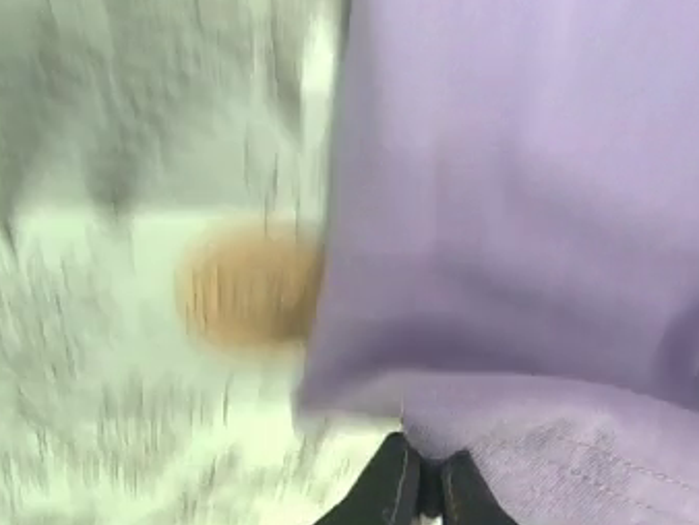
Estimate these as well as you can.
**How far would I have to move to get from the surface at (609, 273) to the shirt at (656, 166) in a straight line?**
The distance is about 0.027 m.

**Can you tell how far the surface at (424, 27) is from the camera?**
Maybe 0.161 m.

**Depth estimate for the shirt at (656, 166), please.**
The camera is 0.177 m from the shirt at (656, 166).

